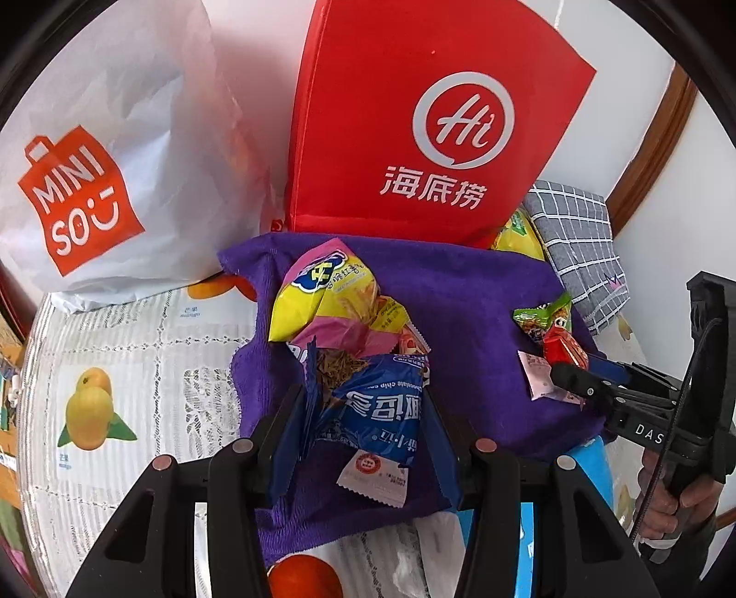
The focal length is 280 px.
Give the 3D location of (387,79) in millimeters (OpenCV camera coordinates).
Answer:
(14, -145, 124)

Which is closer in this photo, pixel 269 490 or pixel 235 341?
pixel 269 490

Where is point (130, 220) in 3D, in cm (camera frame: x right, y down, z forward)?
(-13.9, -6.0, 11.8)

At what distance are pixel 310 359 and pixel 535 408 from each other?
0.706 ft

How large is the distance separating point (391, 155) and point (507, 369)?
20.6 centimetres

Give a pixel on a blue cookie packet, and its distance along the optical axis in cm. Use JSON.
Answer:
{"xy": [373, 414], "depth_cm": 10.8}

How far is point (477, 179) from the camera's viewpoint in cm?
20.5

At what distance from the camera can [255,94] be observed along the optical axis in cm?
19.2

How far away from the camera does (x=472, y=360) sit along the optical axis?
0.756 feet

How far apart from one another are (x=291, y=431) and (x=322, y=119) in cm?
17.3

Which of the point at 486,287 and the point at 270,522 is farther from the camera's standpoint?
the point at 486,287

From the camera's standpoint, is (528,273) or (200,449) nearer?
(200,449)

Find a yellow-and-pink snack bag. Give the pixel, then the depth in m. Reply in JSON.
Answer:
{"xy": [322, 299], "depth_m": 0.159}

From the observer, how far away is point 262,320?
16.9cm

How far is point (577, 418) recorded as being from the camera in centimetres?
21.2

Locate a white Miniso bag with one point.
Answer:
(92, 175)

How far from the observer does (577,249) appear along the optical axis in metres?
0.332

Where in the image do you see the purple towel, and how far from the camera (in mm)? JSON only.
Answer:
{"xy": [460, 285], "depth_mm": 277}

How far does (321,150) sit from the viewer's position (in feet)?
0.537

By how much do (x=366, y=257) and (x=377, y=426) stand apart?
16.3 cm

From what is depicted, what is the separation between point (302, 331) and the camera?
6.55 inches
